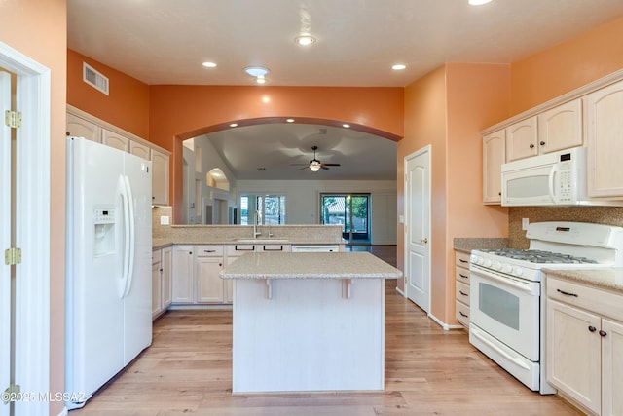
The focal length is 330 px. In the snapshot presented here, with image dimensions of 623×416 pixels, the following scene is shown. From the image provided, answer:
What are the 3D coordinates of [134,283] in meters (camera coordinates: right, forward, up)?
(-1.40, 2.58, -0.59)

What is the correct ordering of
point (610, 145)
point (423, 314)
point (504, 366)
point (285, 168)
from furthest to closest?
1. point (285, 168)
2. point (423, 314)
3. point (504, 366)
4. point (610, 145)

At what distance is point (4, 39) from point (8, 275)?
1198 mm

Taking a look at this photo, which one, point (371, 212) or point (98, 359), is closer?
point (98, 359)

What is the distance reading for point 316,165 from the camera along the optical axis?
307 inches

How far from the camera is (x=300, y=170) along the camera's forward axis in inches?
427

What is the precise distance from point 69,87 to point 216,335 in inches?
106

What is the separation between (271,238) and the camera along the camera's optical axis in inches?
175

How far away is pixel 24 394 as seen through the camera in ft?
5.79

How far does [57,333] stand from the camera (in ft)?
6.33

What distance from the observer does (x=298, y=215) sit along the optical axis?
1191 cm

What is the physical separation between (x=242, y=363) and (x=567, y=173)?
2639 millimetres

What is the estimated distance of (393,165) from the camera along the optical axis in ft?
33.2

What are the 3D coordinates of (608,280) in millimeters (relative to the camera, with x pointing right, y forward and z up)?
(1649, 1807, -400)

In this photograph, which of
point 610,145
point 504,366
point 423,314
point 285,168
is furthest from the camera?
point 285,168

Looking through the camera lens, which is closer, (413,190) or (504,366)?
(504,366)

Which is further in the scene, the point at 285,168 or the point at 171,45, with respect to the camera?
the point at 285,168

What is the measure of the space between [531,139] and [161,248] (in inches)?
151

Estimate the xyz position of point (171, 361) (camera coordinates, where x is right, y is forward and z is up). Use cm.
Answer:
(-115, 268, -127)

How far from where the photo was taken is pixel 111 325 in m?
2.31

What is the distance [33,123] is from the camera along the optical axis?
177cm

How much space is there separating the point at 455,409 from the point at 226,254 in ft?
9.32

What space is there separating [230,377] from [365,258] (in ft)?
4.44
